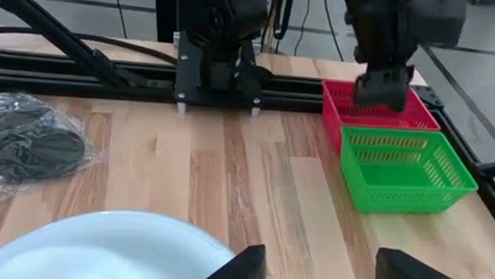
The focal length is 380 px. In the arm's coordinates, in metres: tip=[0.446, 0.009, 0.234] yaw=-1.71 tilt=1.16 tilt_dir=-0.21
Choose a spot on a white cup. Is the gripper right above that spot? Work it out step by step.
White cup: pixel (64, 273)
Going straight down, the gripper lands: below the image
Gap right in the image ≈ -0.082 m
Gap up in the image ≈ 0.008 m
Image right, in the arm's axes = (cos(yaw), sin(yaw)) = (cos(-1.71), sin(-1.71)) = (-0.139, -0.990)
Image up, in the arm's axes = (-sin(yaw), cos(yaw)) = (0.990, -0.139)
Move = gap right * image right + gap up * image up = -0.082 * (-0.139, -0.990) + 0.008 * (0.990, -0.139) = (0.019, 0.080) m
New position = tip + move = (0.446, 0.009) + (0.019, 0.080) = (0.465, 0.089) m
Length of the move = sqrt(0.019^2 + 0.080^2) = 0.082 m
Lined up (within 0.02 m)? 0.082 >= 0.02, so no
